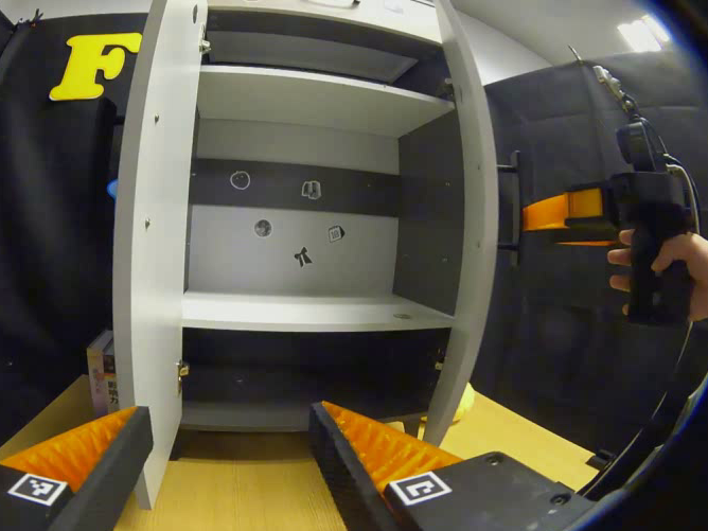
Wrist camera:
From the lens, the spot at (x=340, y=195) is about 51.6cm away.
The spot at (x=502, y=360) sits 128.7cm from the camera.
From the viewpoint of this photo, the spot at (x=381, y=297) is 52.1cm away.
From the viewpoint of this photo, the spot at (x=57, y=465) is 5.9cm away.
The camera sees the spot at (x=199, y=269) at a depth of 44.7cm.
